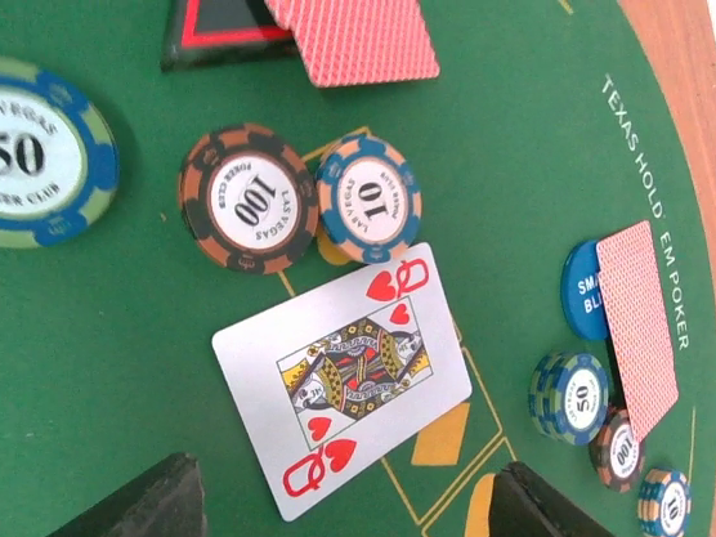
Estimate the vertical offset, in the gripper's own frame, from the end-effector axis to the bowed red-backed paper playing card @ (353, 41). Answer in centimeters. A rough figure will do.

Up 8 centimeters

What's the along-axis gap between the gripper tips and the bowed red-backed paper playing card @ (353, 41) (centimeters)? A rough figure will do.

10 centimeters

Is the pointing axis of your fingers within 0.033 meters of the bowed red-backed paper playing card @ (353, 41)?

No

